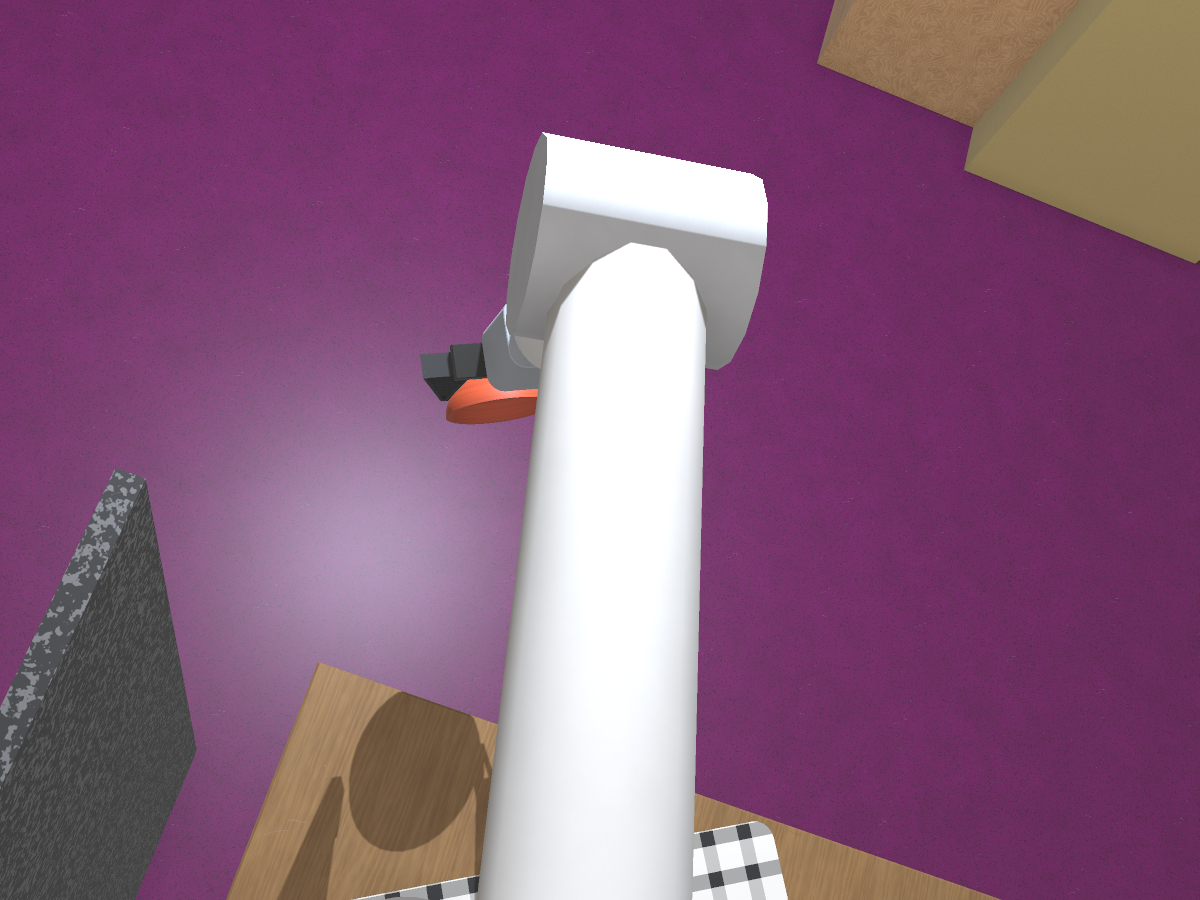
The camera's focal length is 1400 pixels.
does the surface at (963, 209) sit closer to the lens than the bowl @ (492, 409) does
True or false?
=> false
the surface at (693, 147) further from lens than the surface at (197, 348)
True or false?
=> true
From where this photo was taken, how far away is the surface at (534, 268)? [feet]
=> 2.3
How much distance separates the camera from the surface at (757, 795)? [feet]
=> 6.7
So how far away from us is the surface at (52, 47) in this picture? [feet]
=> 7.2
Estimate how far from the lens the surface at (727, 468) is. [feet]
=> 7.3
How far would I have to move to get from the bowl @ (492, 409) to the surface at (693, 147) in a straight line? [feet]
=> 4.8
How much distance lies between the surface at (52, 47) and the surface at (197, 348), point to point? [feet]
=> 1.8
